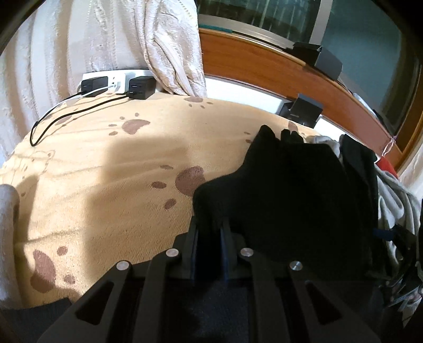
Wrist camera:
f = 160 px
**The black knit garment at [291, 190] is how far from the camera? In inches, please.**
about 6.1 inches

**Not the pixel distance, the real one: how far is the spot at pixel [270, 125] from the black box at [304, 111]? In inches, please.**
about 4.9 inches

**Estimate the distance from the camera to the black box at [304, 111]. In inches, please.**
about 12.8 inches

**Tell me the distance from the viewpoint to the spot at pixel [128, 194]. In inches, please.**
about 5.6 inches

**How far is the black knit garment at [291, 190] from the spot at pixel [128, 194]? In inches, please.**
about 6.5 inches

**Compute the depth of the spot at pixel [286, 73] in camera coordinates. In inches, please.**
about 11.2 inches

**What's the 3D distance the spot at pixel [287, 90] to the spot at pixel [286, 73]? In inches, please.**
about 1.8 inches

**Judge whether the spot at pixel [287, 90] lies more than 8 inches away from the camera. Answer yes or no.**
yes

